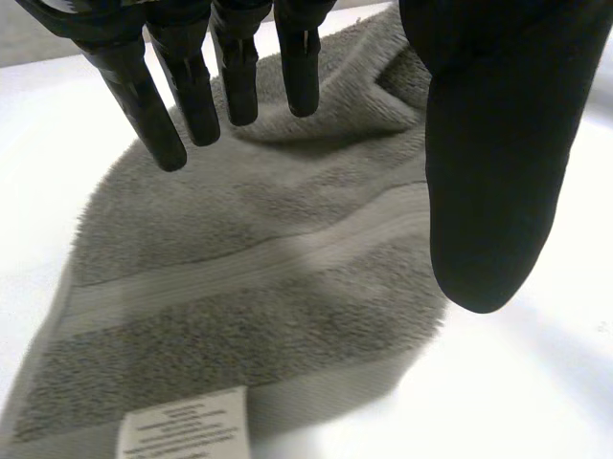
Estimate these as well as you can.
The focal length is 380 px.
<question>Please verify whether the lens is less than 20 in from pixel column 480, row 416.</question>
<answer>yes</answer>
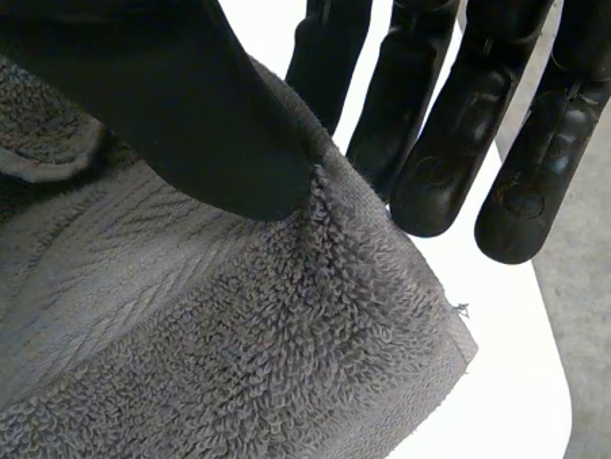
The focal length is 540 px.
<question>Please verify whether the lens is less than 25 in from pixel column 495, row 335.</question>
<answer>yes</answer>
